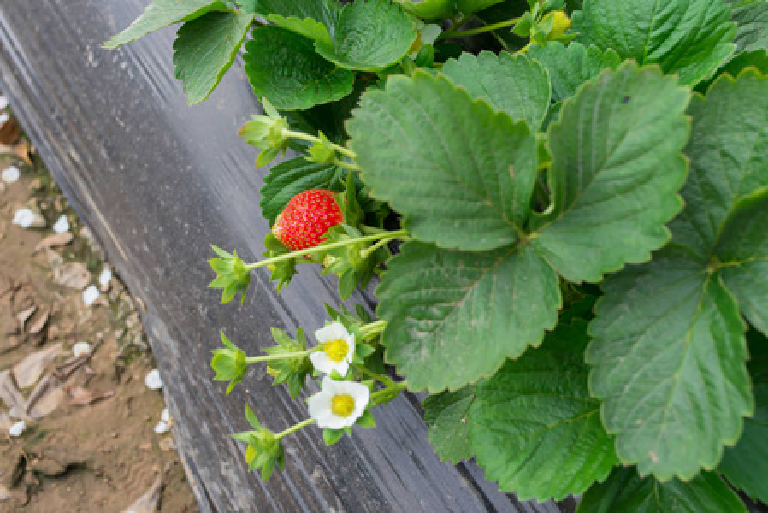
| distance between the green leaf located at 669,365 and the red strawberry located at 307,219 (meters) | 0.175 |
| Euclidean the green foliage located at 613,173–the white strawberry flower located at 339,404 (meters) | 0.134 |
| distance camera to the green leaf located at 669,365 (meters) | 0.336 |
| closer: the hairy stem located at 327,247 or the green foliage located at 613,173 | green foliage |
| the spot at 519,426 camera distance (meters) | 0.380 |
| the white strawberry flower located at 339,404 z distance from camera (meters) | 0.387 |
